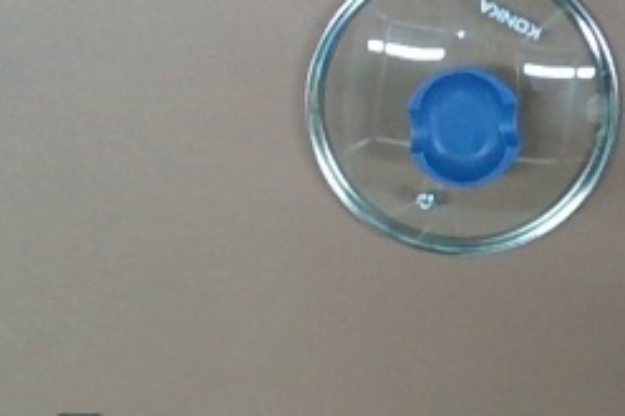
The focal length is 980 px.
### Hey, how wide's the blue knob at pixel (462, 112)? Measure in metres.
0.05 m

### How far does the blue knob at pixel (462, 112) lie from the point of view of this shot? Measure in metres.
0.50 m

